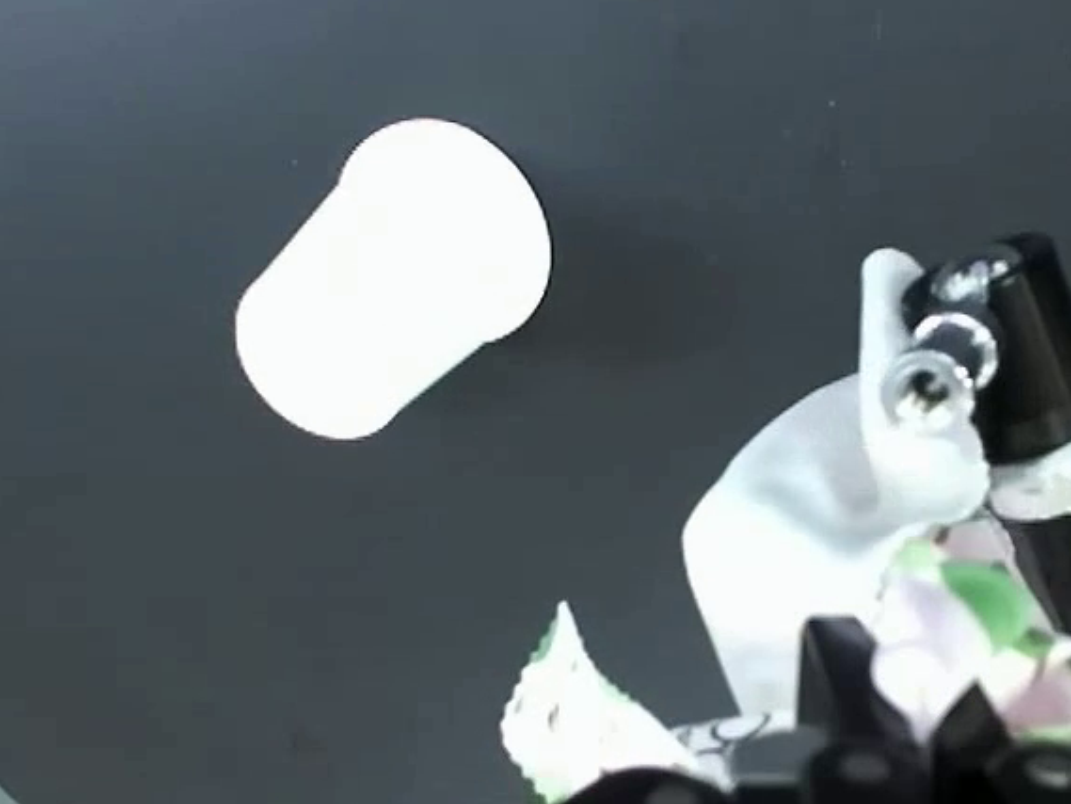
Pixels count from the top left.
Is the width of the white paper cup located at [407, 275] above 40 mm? Yes.
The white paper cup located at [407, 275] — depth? Around 18.6 in.
